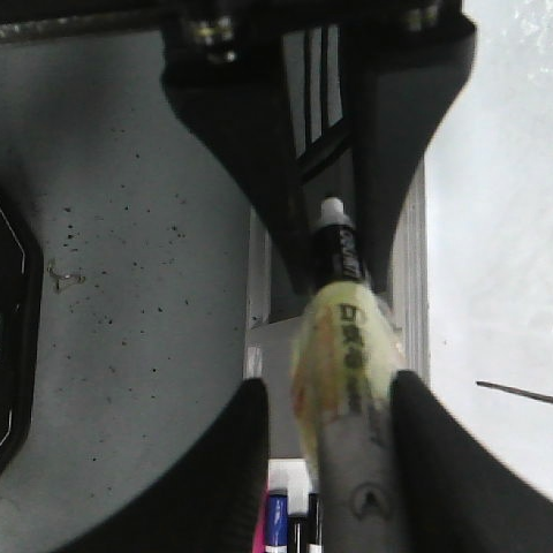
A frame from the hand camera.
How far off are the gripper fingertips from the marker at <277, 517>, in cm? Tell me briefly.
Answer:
From the end effector fingertips to the marker at <277, 517> it is 31.0 centimeters.
